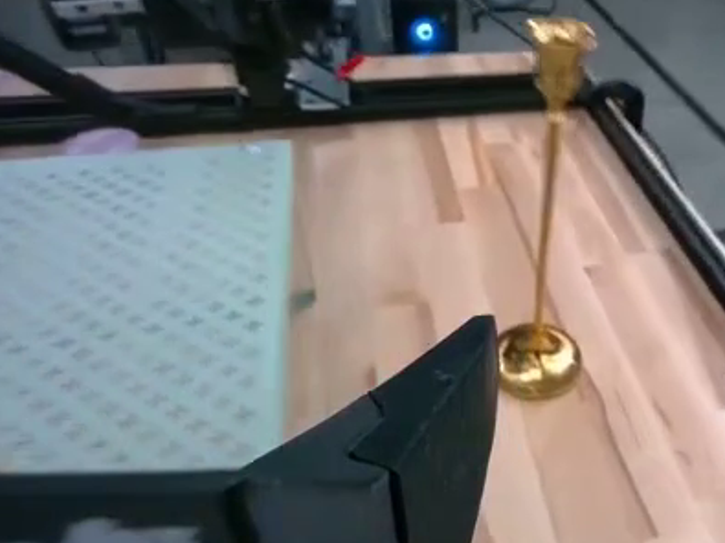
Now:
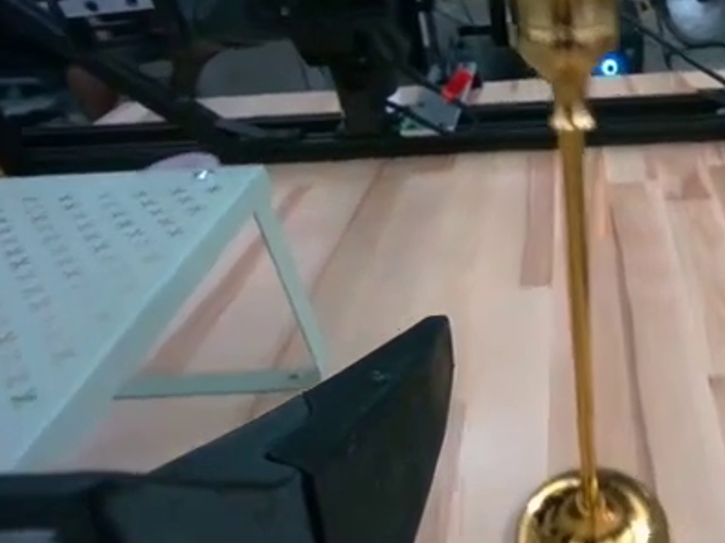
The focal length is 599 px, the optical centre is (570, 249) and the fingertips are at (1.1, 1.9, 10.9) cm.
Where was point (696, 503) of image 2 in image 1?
[591, 336]
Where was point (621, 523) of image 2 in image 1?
[554, 348]
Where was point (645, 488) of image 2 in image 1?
[562, 329]
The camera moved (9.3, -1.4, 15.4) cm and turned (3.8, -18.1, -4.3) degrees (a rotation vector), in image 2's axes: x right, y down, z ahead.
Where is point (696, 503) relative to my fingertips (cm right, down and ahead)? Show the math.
Same point in image 1: (591, 336)
Lens distortion: small
With the camera's turn undone = (591, 336) rotated by (-3.8, 18.1, 4.3) degrees = (782, 393)
Disparity in y = 393 - 503 = -110 px
Pixels from centre = 393 - 249 = 144 px
Depth = (focal length * move down - pixels from centre * move ahead) / disparity = (599 * (-1.4) - 144 * 15.4) / (-110) = (-838.6 - 2217.6) / (-110) = -3056.2 / (-110) = 27.8 cm
Right of the camera = (x - centre x) * depth / focal length = (696 - 570) * 27.8 / 599 = 5.8 cm
Down from the camera = (y - centre y) * depth / focal length = (503 - 249) * 27.8 / 599 = 11.8 cm
Offset = (right, down, depth) - fingertips = (5.8, 11.8, 27.8) - (1.1, 1.9, 10.9) = (4.7, 9.9, 16.9) cm
Between the fingers? no
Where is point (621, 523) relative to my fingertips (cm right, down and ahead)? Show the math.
Same point in image 1: (554, 348)
Lens distortion: small
With the camera's turn undone = (554, 348) rotated by (-3.8, 18.1, 4.3) degrees = (740, 400)
Disparity in y = 400 - 523 = -123 px
Pixels from centre = 400 - 249 = 151 px
Depth = (focal length * move down - pixels from centre * move ahead) / disparity = (599 * (-1.4) - 151 * 15.4) / (-123) = (-838.6 - 2325.4) / (-123) = -3164 / (-123) = 25.7 cm
Right of the camera = (x - centre x) * depth / focal length = (621 - 570) * 25.7 / 599 = 2.2 cm
Down from the camera = (y - centre y) * depth / focal length = (523 - 249) * 25.7 / 599 = 11.8 cm
Offset = (right, down, depth) - fingertips = (2.2, 11.8, 25.7) - (1.1, 1.9, 10.9) = (1.1, 9.9, 14.8) cm
Between the fingers? no
